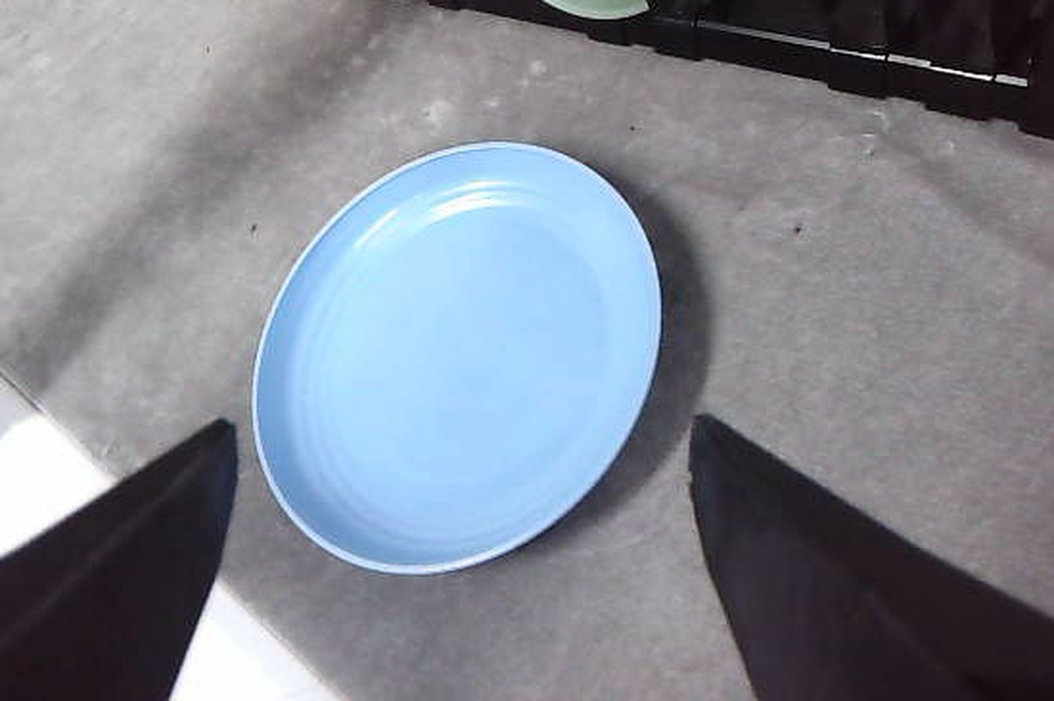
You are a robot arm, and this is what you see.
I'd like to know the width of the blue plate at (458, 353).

19.5 centimetres

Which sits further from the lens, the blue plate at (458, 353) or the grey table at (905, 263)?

the blue plate

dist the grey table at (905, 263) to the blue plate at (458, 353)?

18.6 centimetres

